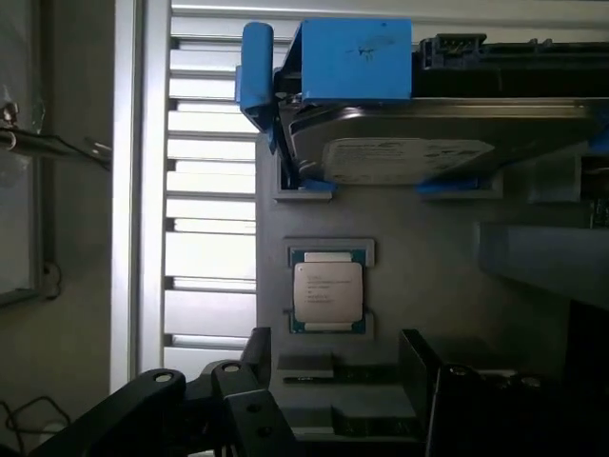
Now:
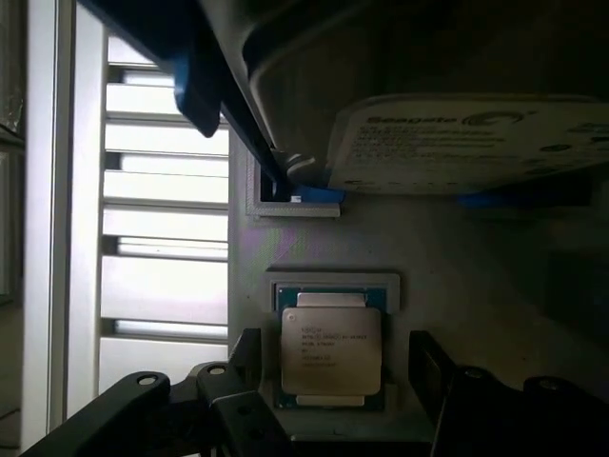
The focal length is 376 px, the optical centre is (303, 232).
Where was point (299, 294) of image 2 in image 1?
[305, 254]
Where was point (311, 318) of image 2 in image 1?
[314, 270]
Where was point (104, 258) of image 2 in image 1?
[167, 234]
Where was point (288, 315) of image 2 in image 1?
[299, 268]
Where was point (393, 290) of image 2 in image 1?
[370, 250]
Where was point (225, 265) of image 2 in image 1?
[253, 237]
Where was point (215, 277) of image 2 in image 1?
[246, 246]
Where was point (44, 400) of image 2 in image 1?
[126, 336]
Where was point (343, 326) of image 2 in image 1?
[336, 274]
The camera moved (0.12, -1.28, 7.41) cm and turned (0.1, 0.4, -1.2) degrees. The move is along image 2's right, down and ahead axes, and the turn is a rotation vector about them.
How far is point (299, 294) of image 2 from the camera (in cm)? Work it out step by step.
In image 1: (305, 254)
Lens distortion: small
Without the rotation = (305, 254) rotated by (-0.1, -0.4, 1.2) degrees = (302, 255)
Shift in y = 255 - 294 = -39 px
Pixels from centre = 255 - 232 = 23 px
Depth = (focal length * move down - pixels from centre * move ahead) / shift = (376 * (-1.28) - 23 * 7.41) / (-39) = (-481.28 - 170.43) / (-39) = -651.71 / (-39) = 16.7 cm
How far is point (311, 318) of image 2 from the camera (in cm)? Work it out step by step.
In image 1: (314, 270)
Lens distortion: small
Without the rotation = (314, 270) rotated by (-0.1, -0.4, 1.2) degrees = (311, 271)
Shift in y = 271 - 318 = -47 px
Pixels from centre = 271 - 232 = 39 px
Depth = (focal length * move down - pixels from centre * move ahead) / shift = (376 * (-1.28) - 39 * 7.41) / (-47) = (-481.28 - 288.99) / (-47) = -770.27 / (-47) = 16.4 cm
